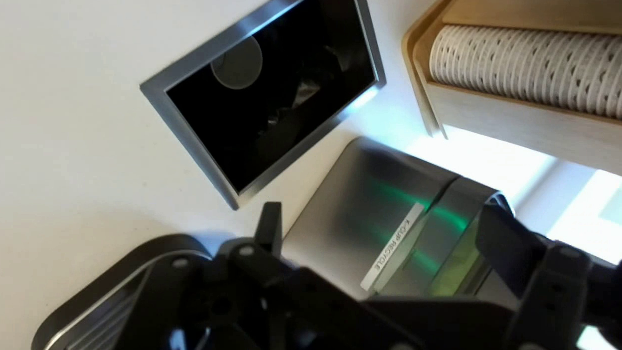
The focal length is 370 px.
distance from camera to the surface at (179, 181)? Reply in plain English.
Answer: Looking through the camera, the surface at (179, 181) is about 393 mm away.
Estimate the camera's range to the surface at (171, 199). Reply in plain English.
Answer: The range from the camera to the surface at (171, 199) is 395 mm.
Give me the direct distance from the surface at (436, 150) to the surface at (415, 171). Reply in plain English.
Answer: The actual distance between the surface at (436, 150) and the surface at (415, 171) is close to 251 mm.
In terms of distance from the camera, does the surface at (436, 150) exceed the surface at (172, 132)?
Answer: yes
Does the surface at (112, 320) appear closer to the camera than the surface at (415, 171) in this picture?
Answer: yes
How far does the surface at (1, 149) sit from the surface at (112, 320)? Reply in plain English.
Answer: The 3D distance between the surface at (112, 320) and the surface at (1, 149) comes to 190 mm.
